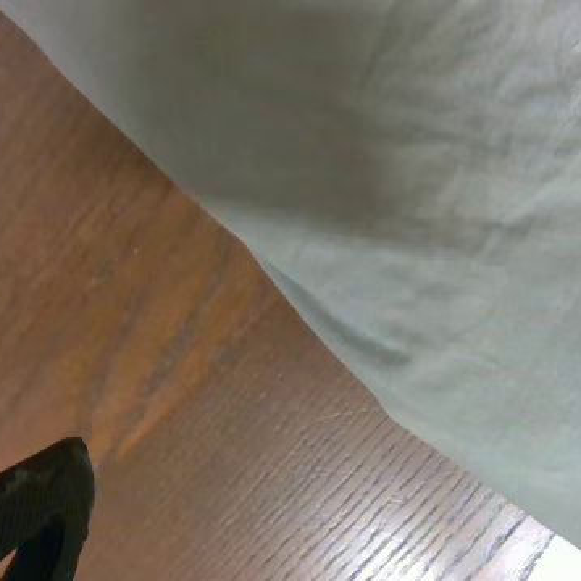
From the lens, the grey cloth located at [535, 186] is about 0.185 meters away.
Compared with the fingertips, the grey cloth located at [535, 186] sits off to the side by 0.066 meters right.
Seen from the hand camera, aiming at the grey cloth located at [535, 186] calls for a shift up.
